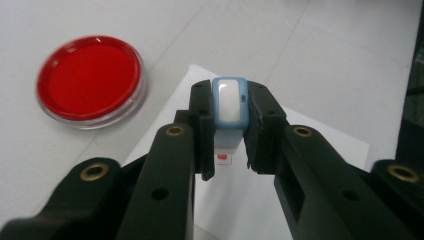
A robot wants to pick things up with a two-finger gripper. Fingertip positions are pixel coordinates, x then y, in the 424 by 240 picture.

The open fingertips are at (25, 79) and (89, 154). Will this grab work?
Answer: No

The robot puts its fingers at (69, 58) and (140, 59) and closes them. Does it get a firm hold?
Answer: No

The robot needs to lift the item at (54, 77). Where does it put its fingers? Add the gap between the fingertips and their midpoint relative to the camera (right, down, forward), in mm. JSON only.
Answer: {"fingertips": [[42, 117], [144, 55]], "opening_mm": 90, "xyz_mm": [-92, -29, 173]}

